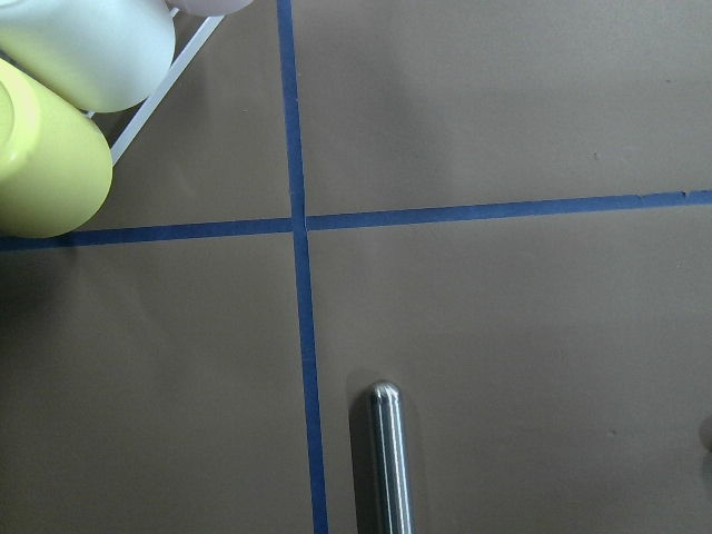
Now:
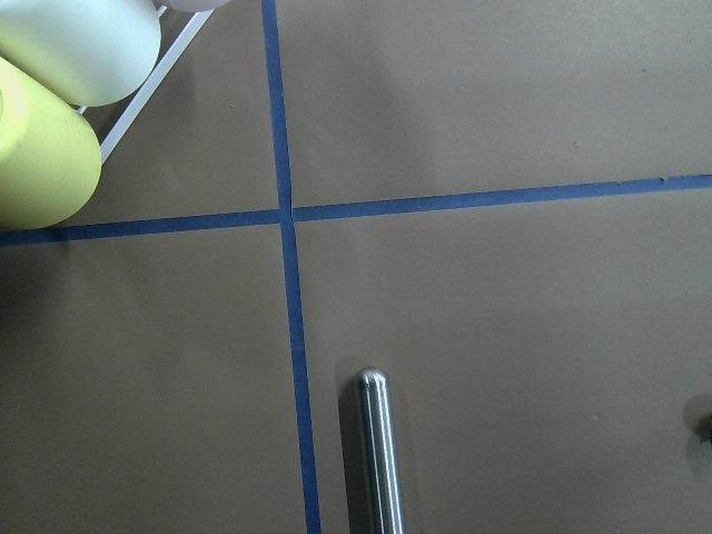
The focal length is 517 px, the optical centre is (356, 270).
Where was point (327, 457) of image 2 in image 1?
[337, 471]
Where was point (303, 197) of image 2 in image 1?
[316, 205]
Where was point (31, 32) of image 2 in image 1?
[43, 39]
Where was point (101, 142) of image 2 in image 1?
[111, 148]
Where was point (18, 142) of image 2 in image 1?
[28, 153]
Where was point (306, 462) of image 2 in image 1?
[315, 475]
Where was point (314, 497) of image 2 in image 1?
[322, 511]
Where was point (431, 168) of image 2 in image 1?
[447, 178]
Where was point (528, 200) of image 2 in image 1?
[547, 212]
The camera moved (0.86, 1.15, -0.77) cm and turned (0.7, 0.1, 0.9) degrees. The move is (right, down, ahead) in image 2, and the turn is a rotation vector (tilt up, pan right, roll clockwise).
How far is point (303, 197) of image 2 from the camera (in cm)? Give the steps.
In image 1: (316, 205)
Lens distortion: small
Corrected for the turn = (316, 205) rotated by (-0.7, -0.1, -0.9) degrees = (314, 212)
Shift in y = 212 - 197 = 15 px
Pixels from centre = 212 - 270 = -58 px
Depth = (focal length × move down - pixels from centre × move ahead) / shift = (517 × 1.15 - (-58) × (-0.77)) / 15 = (594.55 - 44.66) / 15 = 549.89 / 15 = 36.7 cm
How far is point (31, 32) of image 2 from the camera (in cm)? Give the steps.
In image 1: (43, 39)
Lens distortion: small
Corrected for the turn = (43, 39) rotated by (-0.7, -0.1, -0.9) degrees = (40, 51)
Shift in y = 51 - 32 = 19 px
Pixels from centre = 51 - 270 = -219 px
Depth = (focal length × move down - pixels from centre × move ahead) / shift = (517 × 1.15 - (-219) × (-0.77)) / 19 = (594.55 - 168.63) / 19 = 425.92 / 19 = 22.4 cm
